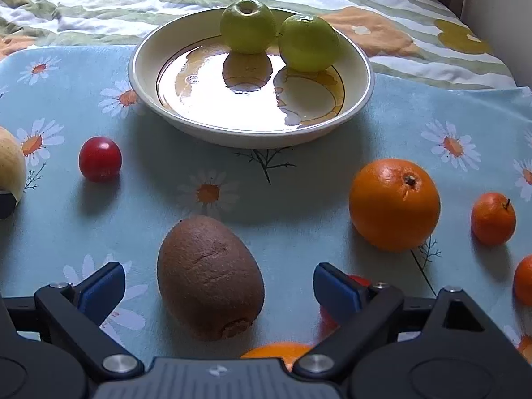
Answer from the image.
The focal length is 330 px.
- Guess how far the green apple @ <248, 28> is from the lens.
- Approx. 26.8 centimeters.
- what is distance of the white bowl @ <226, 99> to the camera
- Approx. 26.0 centimeters.
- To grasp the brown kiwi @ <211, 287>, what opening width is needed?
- Approx. 4.6 centimeters.
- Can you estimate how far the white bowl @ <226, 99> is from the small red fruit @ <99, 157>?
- Approx. 11.1 centimeters.
